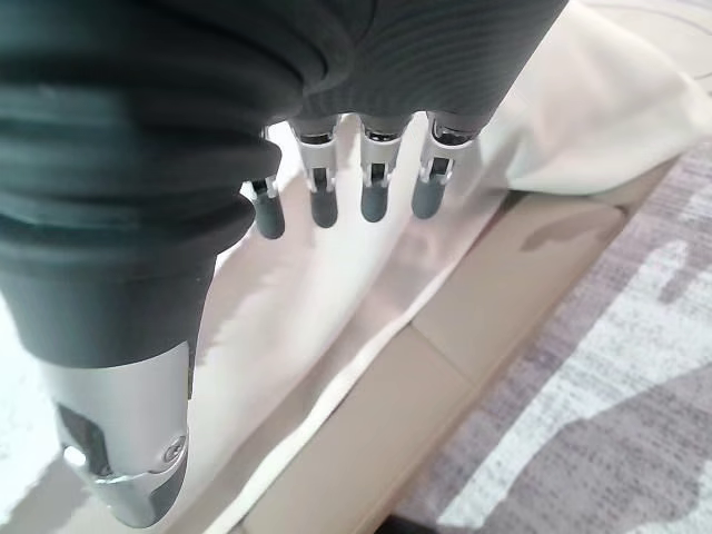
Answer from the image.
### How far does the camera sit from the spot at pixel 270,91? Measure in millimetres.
Somewhere near 58 millimetres.

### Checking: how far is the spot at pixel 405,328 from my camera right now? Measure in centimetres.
About 28.7 centimetres from the camera.

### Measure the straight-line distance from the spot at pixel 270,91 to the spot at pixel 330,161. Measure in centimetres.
About 9.5 centimetres.

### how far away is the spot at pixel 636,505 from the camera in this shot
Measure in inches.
Maybe 12.8 inches.

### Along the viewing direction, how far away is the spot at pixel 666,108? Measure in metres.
Estimated at 0.292 metres.

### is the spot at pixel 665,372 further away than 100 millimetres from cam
yes

